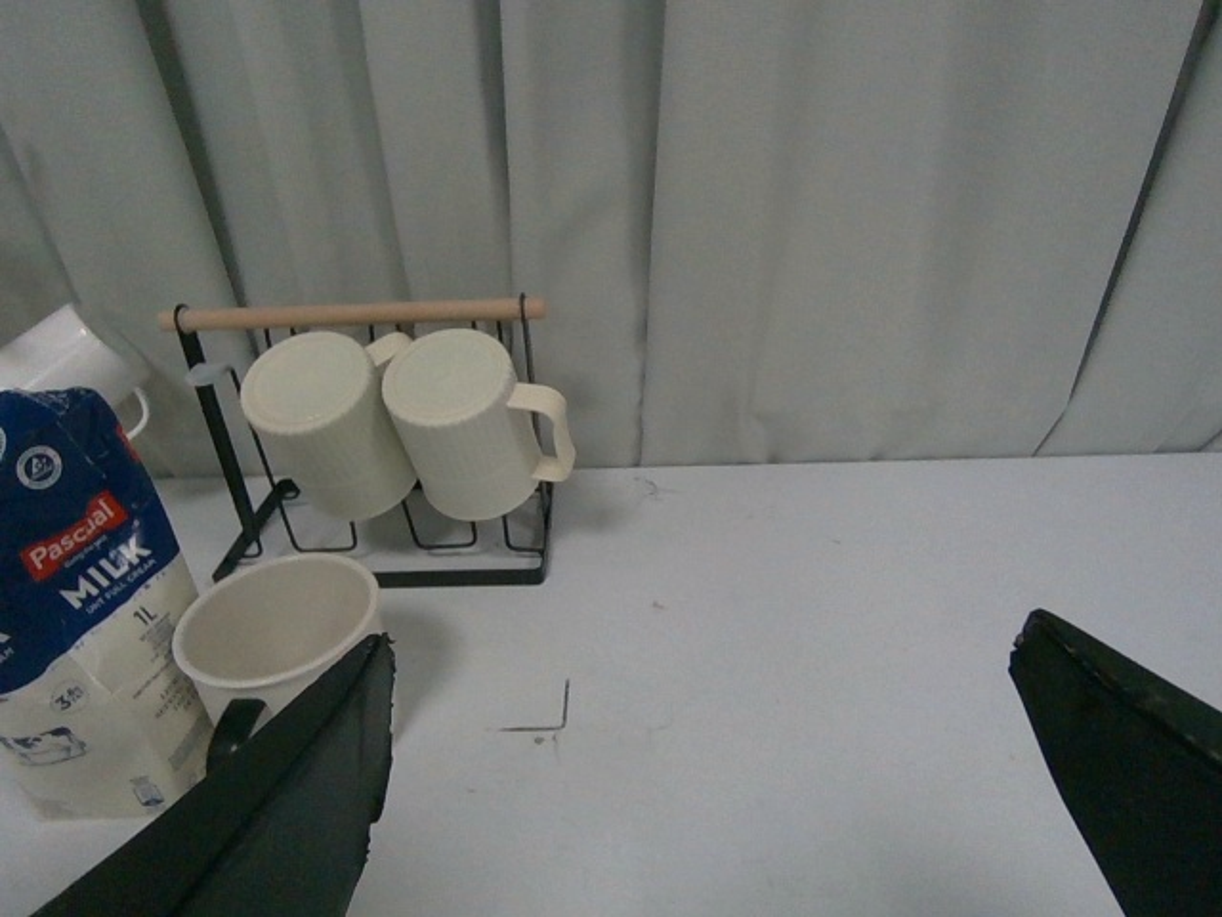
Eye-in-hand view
Query: 2 inches of clearance, enough for the cup at <461, 405>? Answer yes or no.
Result: No.
Query: Find the distance between the small white mug at <273, 625> and the camera. Roughly is fine.
Result: 16 inches.
Query: How far would I have to move to get from the cup at <461, 405> to the small white mug at <273, 625> in a straight line? Roughly is fine.
Result: 6 inches.
